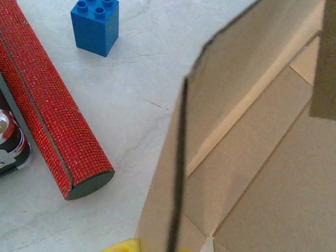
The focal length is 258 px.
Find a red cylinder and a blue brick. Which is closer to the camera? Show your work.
Red cylinder: at (41, 96), depth ≈ 17.9 cm
Blue brick: at (95, 25), depth ≈ 21.7 cm
Comparison: 17.9 < 21.7
Closer: red cylinder
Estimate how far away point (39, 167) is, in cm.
19.9
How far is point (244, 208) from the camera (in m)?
0.19
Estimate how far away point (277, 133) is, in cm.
22.6
